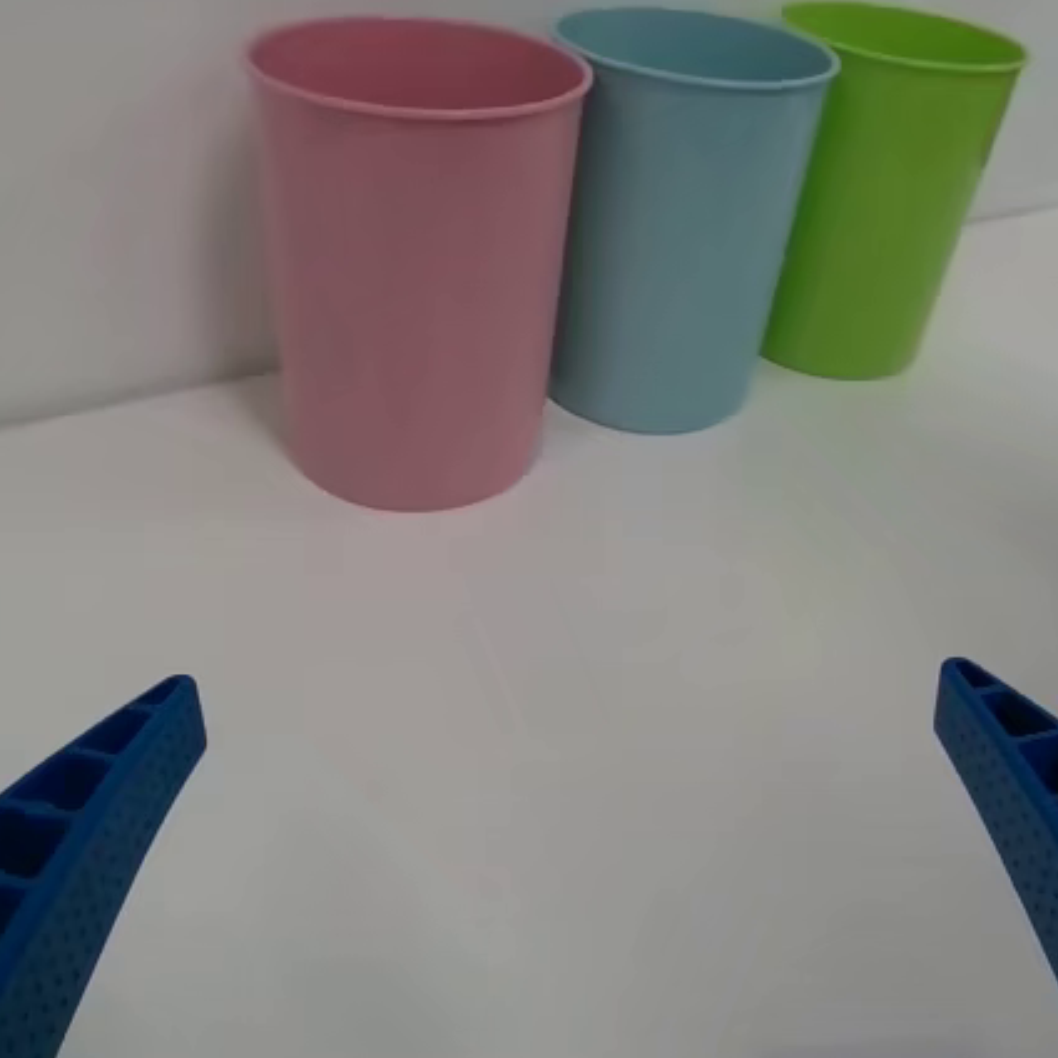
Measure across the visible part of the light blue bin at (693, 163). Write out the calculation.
Real size ~ 26.1 cm
Edge pixels: (691, 430), (697, 14)
Size in pixels = sqrt((697 - 691)**2 + (430 - 14)**2) = 416 px
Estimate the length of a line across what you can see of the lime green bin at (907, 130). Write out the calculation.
Real size ~ 25.9 cm
Edge pixels: (885, 374), (905, 12)
Size in pixels = sqrt((905 - 885)**2 + (374 - 12)**2) = 363 px
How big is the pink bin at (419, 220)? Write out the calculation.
Real size ~ 26.5 cm
Edge pixels: (420, 21), (420, 509)
Size in pixels = 509 - 21 = 488 px
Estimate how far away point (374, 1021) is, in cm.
31.2
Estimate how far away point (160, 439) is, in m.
0.568
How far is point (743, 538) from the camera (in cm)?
54.1
